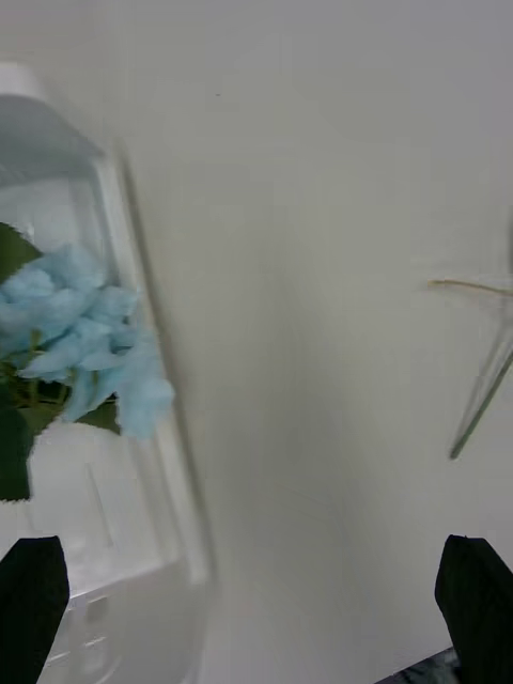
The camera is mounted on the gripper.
Between the spot at (478, 263) and the spot at (181, 304), the nearer to the camera turns out to be the spot at (181, 304).
For the spot at (341, 28) versus the spot at (479, 247), the deeper object is the spot at (479, 247).
The distance between the camera and the spot at (68, 495) comes out to 32.5 centimetres.
